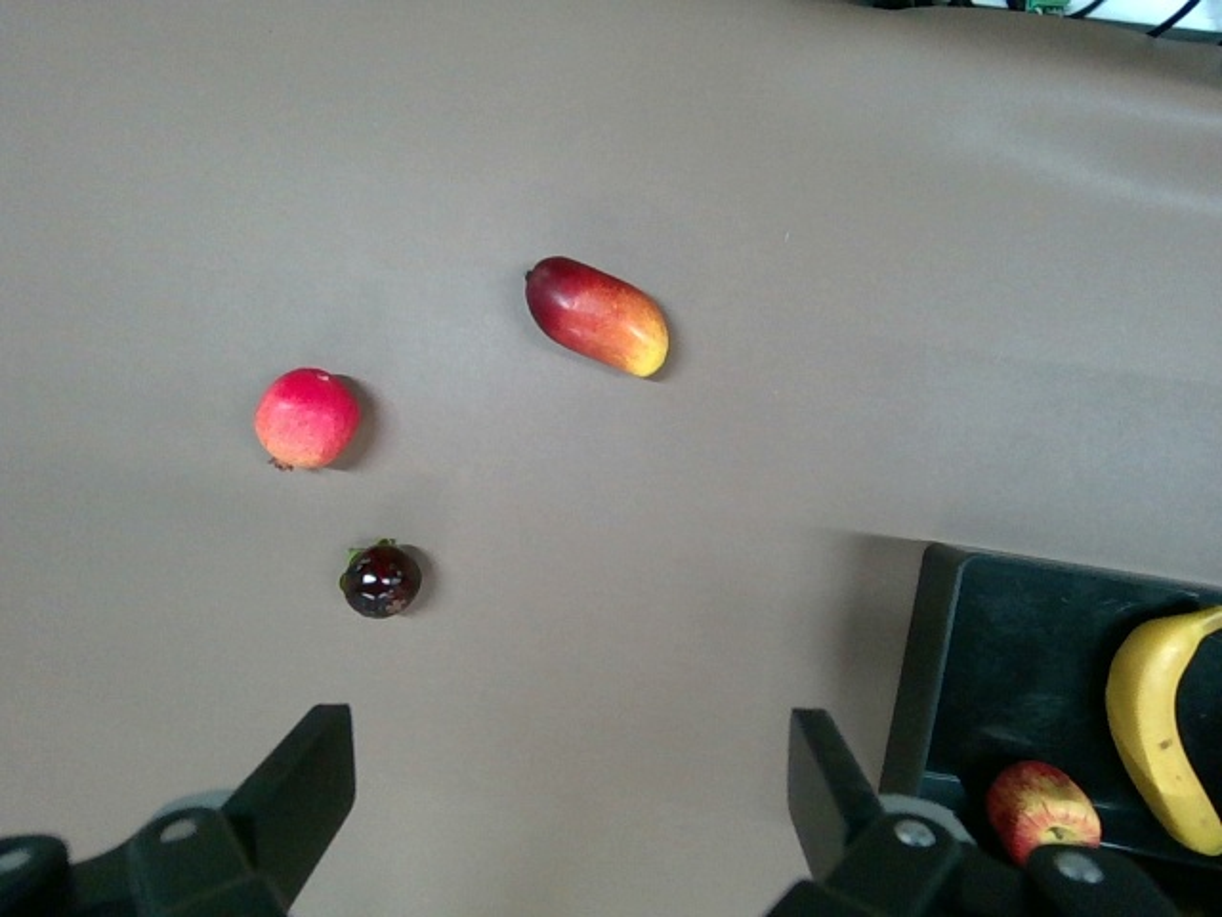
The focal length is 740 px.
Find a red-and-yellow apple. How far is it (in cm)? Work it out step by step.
Position in the image: (1037, 807)
Edge pixels: (989, 821), (1087, 796)
Span in pixels = sqrt((1087 - 989)^2 + (821 - 796)^2) = 101 px
Physical span: about 6.9 cm
Depth = focal length * physical span / span in pixels = 740 * 6.9 / 101 = 50.6 cm
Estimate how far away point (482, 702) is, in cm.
63.6
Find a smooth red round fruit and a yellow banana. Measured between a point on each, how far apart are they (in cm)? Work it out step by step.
Smooth red round fruit: pixel (308, 415), depth: about 56.7 cm
Yellow banana: pixel (1152, 660), depth: about 54.2 cm
Gap across the image: about 65.8 cm
Depth gap = 56.7 - 54.2 = 2.5 cm
Distance = sqrt(gap across the image^2 + depth gap^2) = sqrt(65.8^2 + 2.5^2) = 65.8 cm
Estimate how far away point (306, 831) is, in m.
0.128
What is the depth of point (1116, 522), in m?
0.573
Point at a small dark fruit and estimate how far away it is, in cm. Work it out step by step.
Position in the image: (379, 583)
Edge pixels: (355, 609), (405, 552)
Span in pixels = sqrt((405 - 355)^2 + (609 - 552)^2) = 76 px
Physical span: about 5.9 cm
Depth = focal length * physical span / span in pixels = 740 * 5.9 / 76 = 57.4 cm
